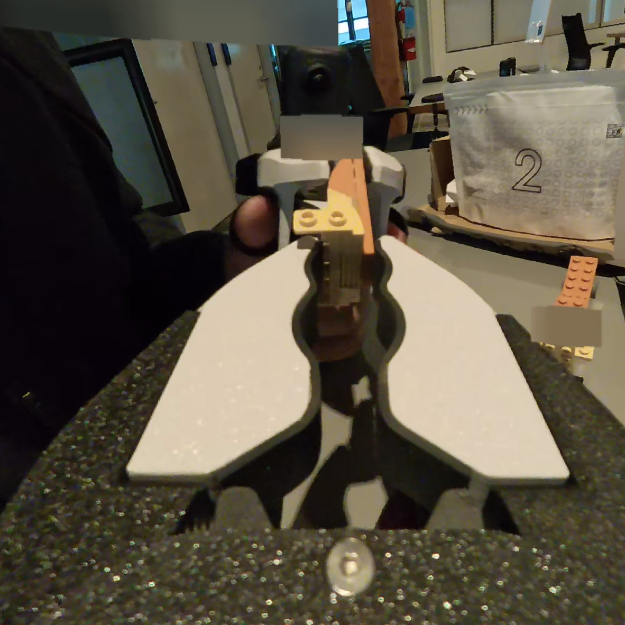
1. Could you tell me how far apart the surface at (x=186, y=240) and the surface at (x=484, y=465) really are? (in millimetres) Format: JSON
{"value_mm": 324}
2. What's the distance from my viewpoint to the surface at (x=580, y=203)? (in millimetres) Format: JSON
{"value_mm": 344}
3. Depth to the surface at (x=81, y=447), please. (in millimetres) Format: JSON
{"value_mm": 72}
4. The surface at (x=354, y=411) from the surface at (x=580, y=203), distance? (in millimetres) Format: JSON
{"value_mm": 274}
